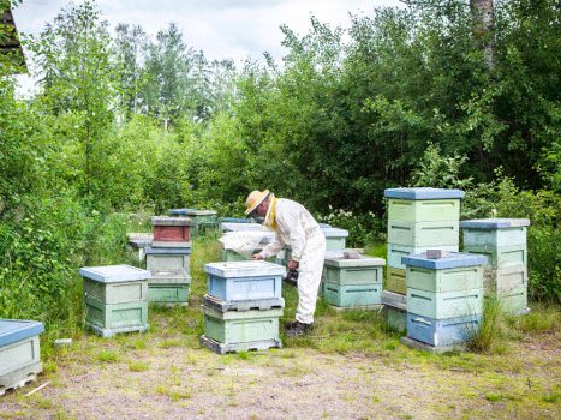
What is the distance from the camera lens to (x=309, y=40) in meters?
16.8

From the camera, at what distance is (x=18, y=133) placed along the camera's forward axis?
6.39 metres

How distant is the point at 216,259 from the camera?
1095cm

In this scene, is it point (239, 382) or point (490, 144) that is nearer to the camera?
point (239, 382)

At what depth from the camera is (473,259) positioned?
6089 mm

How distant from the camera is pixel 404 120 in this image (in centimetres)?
1107

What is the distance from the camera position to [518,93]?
10141mm

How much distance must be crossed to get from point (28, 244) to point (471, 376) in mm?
4420

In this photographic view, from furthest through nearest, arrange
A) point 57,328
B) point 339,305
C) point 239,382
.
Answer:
point 339,305, point 57,328, point 239,382

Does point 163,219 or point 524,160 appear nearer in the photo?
point 163,219

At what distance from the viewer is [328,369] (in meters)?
5.56

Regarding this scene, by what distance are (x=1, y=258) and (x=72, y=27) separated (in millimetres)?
5402

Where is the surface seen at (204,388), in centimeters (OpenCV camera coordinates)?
(-60, 142, 499)

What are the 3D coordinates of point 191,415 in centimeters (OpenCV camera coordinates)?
(-62, 144, 439)

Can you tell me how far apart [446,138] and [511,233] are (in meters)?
3.96

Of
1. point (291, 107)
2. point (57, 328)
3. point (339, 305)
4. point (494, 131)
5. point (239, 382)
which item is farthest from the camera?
point (291, 107)

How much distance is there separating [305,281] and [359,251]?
175 centimetres

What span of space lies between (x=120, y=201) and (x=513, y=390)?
8.70 m

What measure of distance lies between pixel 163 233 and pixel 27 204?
163cm

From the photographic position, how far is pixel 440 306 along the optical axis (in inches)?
232

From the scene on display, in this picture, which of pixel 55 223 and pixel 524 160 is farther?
pixel 524 160

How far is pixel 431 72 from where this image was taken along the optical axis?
1154 cm

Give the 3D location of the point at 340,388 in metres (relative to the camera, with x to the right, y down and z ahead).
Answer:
(0.48, 1.42, 5.03)
